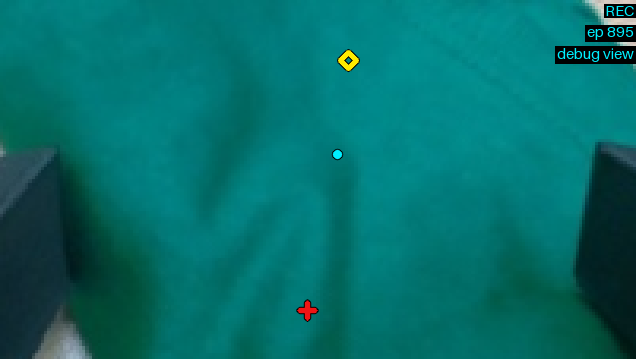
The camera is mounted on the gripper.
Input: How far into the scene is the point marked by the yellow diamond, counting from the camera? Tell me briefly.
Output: About 125 mm.
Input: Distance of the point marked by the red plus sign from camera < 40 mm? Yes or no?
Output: No.
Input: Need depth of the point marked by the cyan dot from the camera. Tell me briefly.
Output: Depth: 112 mm.
